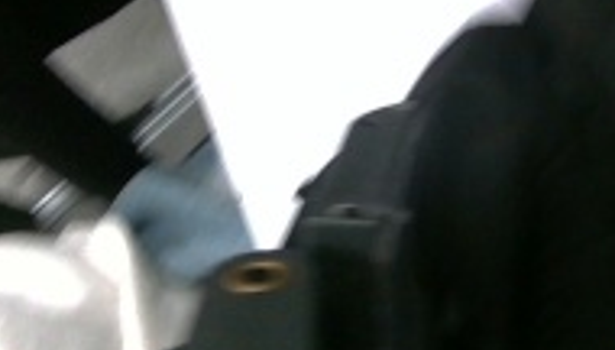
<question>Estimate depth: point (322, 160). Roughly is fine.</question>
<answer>8 in</answer>
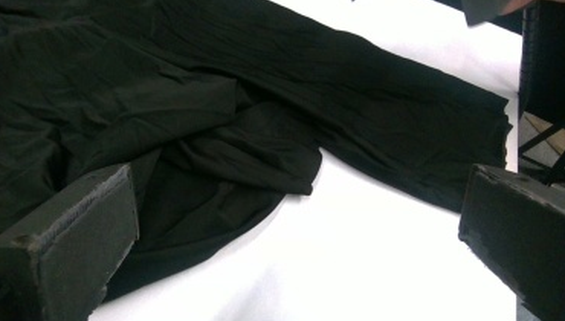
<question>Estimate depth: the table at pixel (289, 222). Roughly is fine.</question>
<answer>8 in</answer>
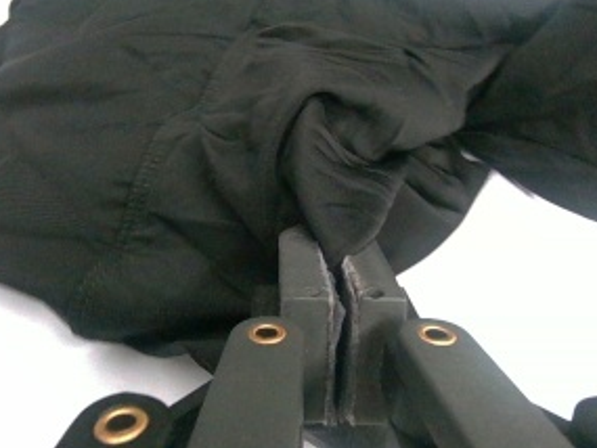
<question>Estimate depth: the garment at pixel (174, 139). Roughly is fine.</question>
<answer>7 in</answer>
